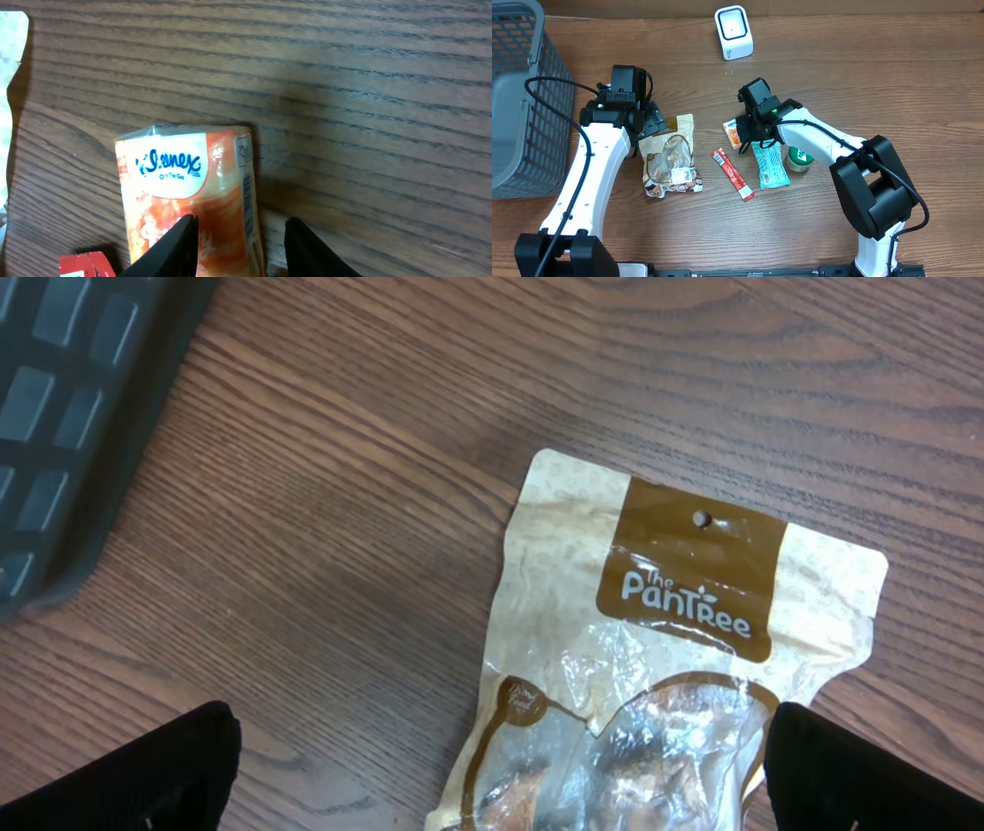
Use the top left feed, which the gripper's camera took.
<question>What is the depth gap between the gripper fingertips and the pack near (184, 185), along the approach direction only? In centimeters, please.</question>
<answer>Approximately 0.6 cm</answer>
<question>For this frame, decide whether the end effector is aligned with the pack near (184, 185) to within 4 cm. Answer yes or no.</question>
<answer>Yes</answer>
